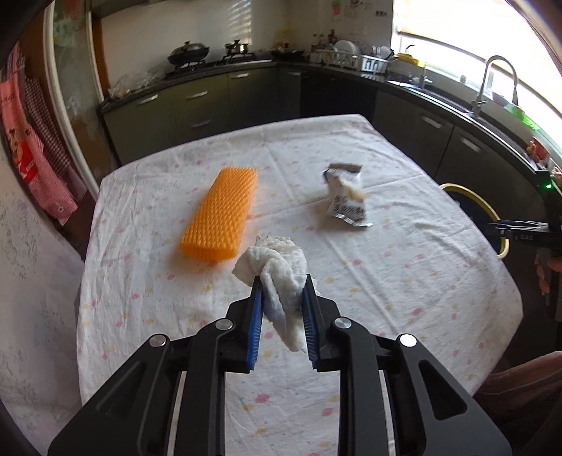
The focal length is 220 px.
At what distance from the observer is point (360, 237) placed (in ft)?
0.79

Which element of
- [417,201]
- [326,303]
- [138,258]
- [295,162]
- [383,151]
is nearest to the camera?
[326,303]

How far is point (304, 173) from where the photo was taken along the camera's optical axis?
32.8 cm

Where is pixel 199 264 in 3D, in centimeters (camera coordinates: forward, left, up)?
(22.0, 8.5, -3.6)

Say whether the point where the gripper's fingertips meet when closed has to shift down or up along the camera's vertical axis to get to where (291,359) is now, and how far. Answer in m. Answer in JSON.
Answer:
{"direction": "down", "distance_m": 0.072}

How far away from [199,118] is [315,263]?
1440 mm

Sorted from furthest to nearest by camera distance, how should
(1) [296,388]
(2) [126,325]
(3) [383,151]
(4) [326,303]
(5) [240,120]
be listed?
(5) [240,120] > (3) [383,151] > (2) [126,325] > (1) [296,388] > (4) [326,303]

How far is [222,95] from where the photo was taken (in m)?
1.23

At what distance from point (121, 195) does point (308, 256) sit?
325 mm

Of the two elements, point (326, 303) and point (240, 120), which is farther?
point (240, 120)

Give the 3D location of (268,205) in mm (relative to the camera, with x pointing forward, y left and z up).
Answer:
(279, 13, 34)

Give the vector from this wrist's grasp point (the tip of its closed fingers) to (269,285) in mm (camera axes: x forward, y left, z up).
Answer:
(-25, 4, 8)

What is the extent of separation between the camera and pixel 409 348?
5.5 cm

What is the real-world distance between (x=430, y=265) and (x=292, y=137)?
0.34 meters

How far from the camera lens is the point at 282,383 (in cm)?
14.3

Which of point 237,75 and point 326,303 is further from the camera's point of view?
point 237,75

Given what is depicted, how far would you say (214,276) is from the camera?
21.0 centimetres

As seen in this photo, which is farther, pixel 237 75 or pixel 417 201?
pixel 237 75

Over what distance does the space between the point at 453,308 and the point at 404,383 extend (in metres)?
0.20

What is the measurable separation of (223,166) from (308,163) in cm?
14.5

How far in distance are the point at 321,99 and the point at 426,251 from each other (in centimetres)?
120.1

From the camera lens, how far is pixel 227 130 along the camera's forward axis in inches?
56.47

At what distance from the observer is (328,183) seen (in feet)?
0.88

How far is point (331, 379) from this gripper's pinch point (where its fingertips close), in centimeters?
9.8

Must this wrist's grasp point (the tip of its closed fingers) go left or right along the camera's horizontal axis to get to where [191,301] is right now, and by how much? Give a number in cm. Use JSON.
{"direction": "left", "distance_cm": 8.5}

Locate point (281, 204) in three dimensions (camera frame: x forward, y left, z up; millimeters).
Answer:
(280, -4, 35)

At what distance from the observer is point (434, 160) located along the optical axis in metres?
0.69
